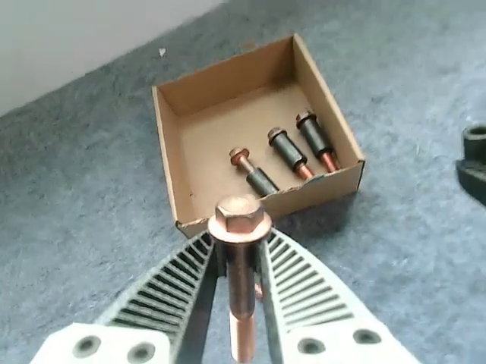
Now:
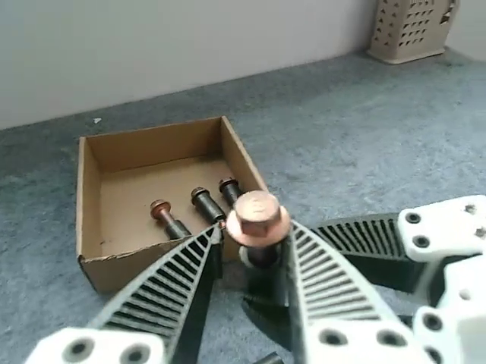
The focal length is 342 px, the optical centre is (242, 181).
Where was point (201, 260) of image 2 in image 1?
on the gripper
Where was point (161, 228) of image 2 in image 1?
[243, 176]
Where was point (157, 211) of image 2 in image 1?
[236, 160]
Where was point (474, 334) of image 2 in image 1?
out of view
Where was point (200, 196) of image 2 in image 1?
[277, 138]
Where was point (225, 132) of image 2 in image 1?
[298, 54]
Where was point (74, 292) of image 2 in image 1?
[177, 243]
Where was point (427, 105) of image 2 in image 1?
out of view
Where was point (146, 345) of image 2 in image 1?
on the gripper
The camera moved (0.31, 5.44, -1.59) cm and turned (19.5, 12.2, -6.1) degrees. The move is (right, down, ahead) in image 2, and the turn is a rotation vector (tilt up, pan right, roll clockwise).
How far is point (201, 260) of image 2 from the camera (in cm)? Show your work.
Match in image 1: it moves with the camera, so can't triangulate
Depth by eye ≈ 10.9 cm
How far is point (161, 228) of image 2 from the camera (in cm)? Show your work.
Match in image 1: (243, 176)
Lens distortion: small
Without the rotation = (243, 176) rotated by (-19.5, -12.2, 6.1) degrees = (160, 294)
Shift in y = 294 − 228 = 66 px
Pixels from centre = 294 − 181 = 113 px
Depth = (focal length × move down − pixels from centre × move ahead) ÷ shift = (342 × 5.44 − 113 × (-1.59)) ÷ 66 = (1860.48 − (-179.67)) ÷ 66 = 2040.15 ÷ 66 = 30.9 cm
